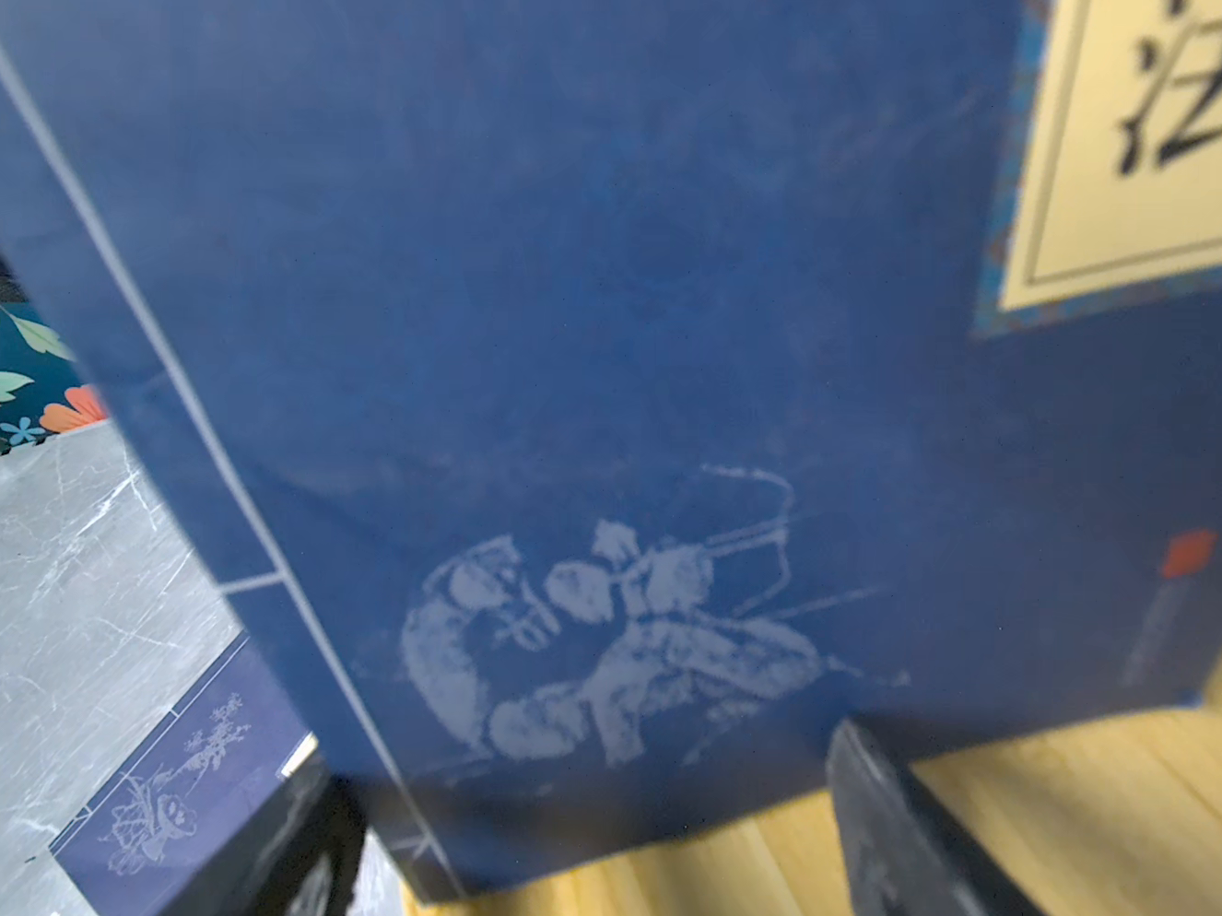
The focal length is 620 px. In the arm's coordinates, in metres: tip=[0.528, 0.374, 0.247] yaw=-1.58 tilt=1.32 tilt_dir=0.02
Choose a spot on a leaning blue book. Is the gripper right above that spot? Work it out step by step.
Leaning blue book: pixel (625, 295)
Going straight down, the gripper lands at: (585, 752)
Gap right in the picture ~ 0.009 m
Gap up in the picture ~ 0.015 m
Picture right, in the arm's axes = (cos(yaw), sin(yaw)) = (cos(-1.58), sin(-1.58)) = (-0.009, -1.000)
Picture up, in the arm's axes = (-sin(yaw), cos(yaw)) = (1.000, -0.009)
Move = gap right * picture right + gap up * picture up = 0.009 * (-0.009, -1.000) + 0.015 * (1.000, -0.009) = (0.015, -0.009) m
Target = tip + move = (0.528, 0.374) + (0.015, -0.009) = (0.543, 0.365) m
Length of the move = sqrt(0.015**2 + (-0.009)**2) = 0.017 m
Lined up (within 0.02 m)? 0.017 < 0.02, so yes
